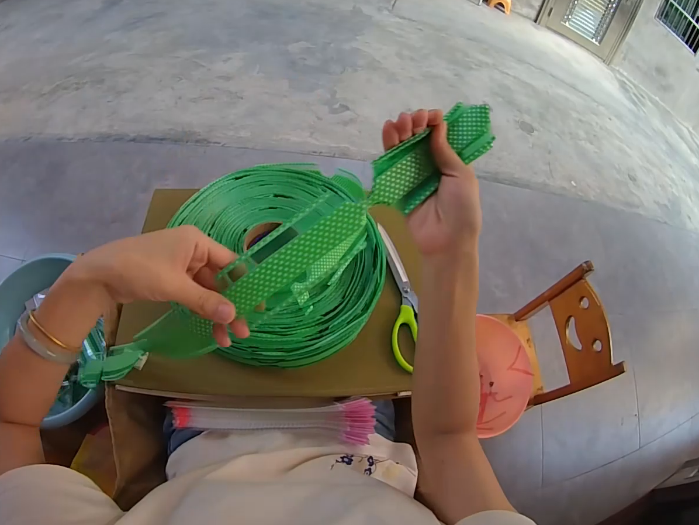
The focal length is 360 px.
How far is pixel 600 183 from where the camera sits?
5.521ft

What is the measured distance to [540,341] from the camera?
1141mm

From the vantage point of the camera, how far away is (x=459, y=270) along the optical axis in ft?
0.908

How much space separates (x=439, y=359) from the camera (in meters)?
0.308

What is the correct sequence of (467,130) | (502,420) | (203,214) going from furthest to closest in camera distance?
1. (502,420)
2. (203,214)
3. (467,130)

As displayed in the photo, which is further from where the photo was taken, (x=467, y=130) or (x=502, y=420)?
(x=502, y=420)

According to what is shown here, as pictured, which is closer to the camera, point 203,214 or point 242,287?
point 242,287

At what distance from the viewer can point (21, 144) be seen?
1039 millimetres

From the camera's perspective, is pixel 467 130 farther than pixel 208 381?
No

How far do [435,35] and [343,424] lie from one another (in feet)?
8.299

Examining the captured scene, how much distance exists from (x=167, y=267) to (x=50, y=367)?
146 mm

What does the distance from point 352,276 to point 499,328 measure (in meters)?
0.400

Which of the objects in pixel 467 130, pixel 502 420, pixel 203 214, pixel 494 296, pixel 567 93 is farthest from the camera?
pixel 567 93

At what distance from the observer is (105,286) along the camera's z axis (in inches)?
8.20

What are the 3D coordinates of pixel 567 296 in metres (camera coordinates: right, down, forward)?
(0.470, 0.081, 0.662)

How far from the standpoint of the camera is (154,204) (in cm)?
54.9

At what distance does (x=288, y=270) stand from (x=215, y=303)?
5.8 cm

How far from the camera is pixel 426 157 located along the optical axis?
28.4 cm

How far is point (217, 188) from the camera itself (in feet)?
1.678

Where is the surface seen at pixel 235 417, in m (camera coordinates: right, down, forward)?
(-0.127, 0.185, 0.381)

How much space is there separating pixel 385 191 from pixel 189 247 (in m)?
0.152

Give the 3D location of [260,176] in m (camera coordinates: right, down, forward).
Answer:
(-0.138, -0.134, 0.539)

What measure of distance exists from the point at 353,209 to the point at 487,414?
0.618 m
